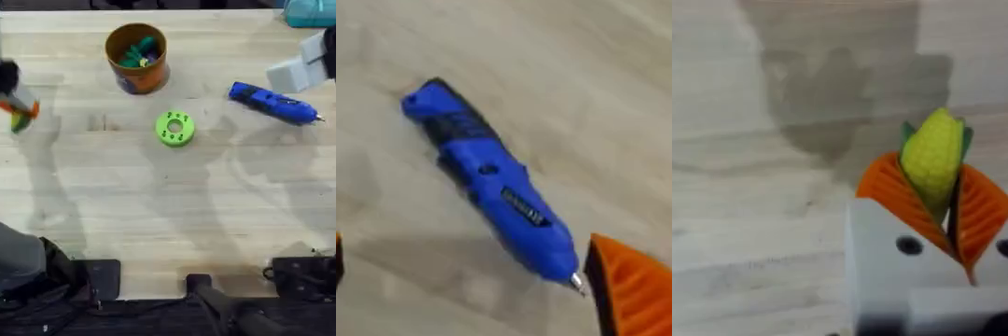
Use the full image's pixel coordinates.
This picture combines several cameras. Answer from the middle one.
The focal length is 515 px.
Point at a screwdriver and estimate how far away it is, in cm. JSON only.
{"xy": [494, 200], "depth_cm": 41.8}
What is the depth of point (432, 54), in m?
0.458
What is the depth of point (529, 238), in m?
0.421
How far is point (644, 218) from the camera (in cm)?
49.2
